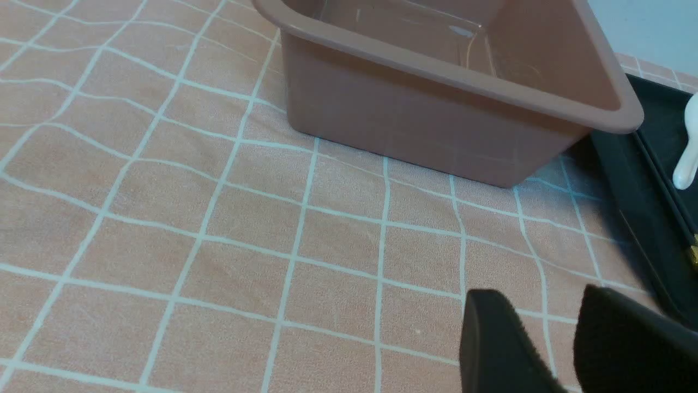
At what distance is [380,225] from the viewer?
301mm

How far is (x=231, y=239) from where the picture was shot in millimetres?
261

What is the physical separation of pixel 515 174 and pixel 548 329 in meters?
0.103

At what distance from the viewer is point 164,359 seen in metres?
0.210

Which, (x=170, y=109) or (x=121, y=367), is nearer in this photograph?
(x=121, y=367)

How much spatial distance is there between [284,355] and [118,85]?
0.202 m

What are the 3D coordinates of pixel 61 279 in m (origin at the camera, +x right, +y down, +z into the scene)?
(-0.128, 0.034, 0.219)

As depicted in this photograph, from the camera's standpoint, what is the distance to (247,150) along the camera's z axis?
30.8 cm

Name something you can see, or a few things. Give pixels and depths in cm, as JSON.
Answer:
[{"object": "box", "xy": [436, 109], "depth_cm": 28.4}]

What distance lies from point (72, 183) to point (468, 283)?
0.734 feet

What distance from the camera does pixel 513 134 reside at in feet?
0.960

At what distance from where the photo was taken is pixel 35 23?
1.066ft

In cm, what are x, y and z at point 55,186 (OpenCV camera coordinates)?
(-14.8, -0.8, 24.8)

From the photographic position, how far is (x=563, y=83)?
1.204 ft

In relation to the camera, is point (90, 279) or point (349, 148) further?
point (349, 148)

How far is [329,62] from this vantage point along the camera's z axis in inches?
10.43

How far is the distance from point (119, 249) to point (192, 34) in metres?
0.200

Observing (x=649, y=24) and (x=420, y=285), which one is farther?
(x=649, y=24)
